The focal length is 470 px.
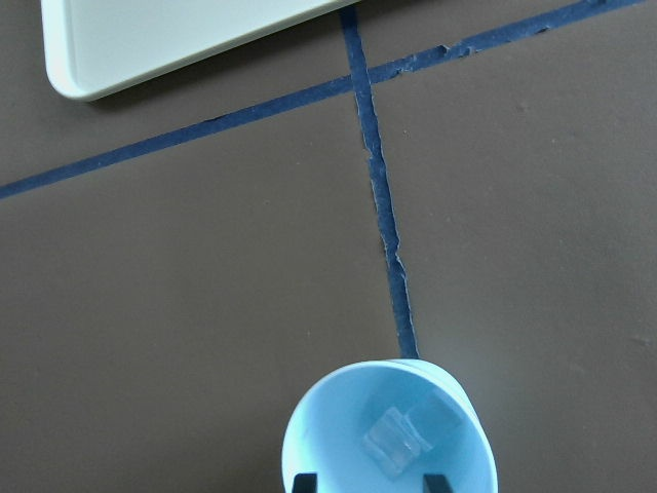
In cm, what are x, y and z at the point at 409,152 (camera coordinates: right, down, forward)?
(4.3, -5.1, 25.9)

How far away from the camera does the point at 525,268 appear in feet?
0.775

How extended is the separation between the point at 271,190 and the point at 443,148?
0.335 feet

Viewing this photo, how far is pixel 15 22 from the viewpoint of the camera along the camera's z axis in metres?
0.365

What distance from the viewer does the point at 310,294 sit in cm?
27.0

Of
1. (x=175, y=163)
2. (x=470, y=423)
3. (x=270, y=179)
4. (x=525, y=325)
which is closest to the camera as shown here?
(x=470, y=423)

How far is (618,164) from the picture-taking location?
8.95 inches

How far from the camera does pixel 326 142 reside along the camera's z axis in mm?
275

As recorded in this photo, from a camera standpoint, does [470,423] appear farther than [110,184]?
No

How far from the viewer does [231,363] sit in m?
0.282

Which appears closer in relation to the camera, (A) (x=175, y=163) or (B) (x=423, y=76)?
(B) (x=423, y=76)

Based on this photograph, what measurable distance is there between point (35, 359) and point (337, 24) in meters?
0.300

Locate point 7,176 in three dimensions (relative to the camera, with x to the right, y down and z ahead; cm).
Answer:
(-24.0, -5.1, 35.3)

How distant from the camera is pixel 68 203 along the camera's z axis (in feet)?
1.088

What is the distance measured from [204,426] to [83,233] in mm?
155

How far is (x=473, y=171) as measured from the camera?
248 mm

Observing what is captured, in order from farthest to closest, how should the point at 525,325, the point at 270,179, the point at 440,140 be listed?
the point at 270,179 > the point at 440,140 > the point at 525,325

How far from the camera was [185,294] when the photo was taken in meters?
0.296

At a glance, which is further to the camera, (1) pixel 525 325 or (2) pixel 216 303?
(2) pixel 216 303

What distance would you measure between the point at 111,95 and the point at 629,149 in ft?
1.041

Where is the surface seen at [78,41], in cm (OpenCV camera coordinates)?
(-18.1, -14.6, 34.0)

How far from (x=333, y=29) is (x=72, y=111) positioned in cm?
19.7

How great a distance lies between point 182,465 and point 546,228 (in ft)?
0.810
